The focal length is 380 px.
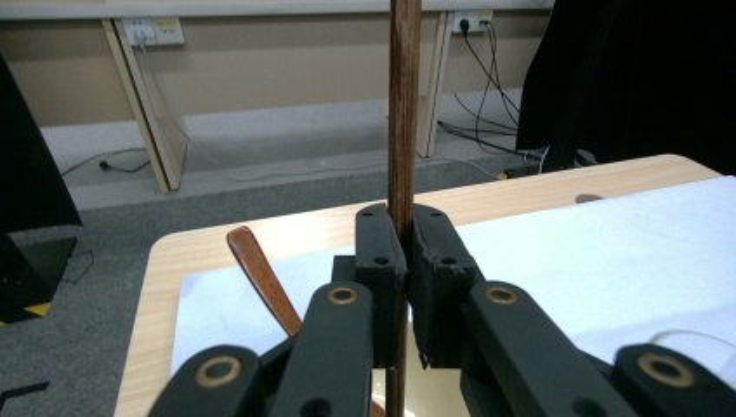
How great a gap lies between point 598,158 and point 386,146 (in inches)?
39.08

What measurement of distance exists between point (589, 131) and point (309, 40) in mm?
1191

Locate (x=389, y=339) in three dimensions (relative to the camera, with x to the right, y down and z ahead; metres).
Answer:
(0.005, 0.028, 0.080)

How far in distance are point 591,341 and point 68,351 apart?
48.62 inches

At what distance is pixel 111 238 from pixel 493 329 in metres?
1.622

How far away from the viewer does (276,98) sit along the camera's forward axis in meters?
1.525

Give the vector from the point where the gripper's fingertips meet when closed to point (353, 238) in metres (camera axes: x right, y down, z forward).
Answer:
(-0.025, 0.026, 0.315)

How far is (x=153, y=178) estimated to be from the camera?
1.707 metres

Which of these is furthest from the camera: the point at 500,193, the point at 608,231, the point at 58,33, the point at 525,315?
the point at 58,33

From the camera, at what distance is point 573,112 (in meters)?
1.479

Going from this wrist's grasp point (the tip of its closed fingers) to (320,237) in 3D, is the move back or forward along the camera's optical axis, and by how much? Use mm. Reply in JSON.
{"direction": "forward", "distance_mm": 316}

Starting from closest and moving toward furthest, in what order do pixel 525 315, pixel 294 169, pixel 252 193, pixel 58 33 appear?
pixel 525 315, pixel 58 33, pixel 252 193, pixel 294 169

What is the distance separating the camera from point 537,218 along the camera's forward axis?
0.441 m

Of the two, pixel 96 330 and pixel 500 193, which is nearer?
pixel 500 193

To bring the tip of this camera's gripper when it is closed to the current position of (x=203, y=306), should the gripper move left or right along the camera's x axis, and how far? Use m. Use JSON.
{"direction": "left", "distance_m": 0.152}

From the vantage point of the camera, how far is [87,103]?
4.408ft

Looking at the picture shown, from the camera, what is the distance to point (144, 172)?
1.739 m

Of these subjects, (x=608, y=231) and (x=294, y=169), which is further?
(x=294, y=169)

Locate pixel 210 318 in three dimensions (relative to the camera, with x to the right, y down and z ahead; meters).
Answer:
(-0.132, 0.093, 0.317)

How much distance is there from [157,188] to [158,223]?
0.860ft

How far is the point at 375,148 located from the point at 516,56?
797 millimetres

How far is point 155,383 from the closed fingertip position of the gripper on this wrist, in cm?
28.2

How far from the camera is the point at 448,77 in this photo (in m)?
1.704

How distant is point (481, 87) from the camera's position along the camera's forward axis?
1.758 metres

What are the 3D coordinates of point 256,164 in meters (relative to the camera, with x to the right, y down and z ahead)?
(-0.547, -0.222, 1.856)

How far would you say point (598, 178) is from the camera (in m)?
0.553

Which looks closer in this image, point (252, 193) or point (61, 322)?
point (61, 322)
